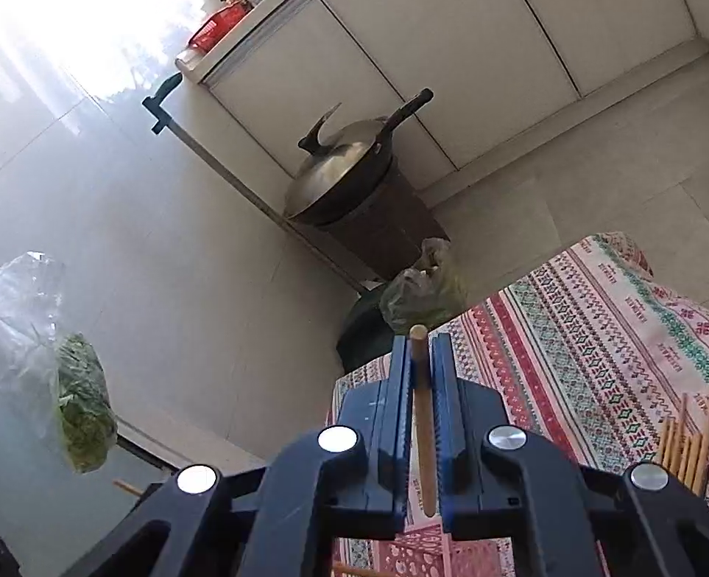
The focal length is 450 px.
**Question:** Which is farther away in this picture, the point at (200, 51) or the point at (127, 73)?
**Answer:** point at (200, 51)

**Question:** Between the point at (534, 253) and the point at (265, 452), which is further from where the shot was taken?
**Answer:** point at (534, 253)

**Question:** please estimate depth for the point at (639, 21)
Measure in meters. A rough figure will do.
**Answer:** 0.84

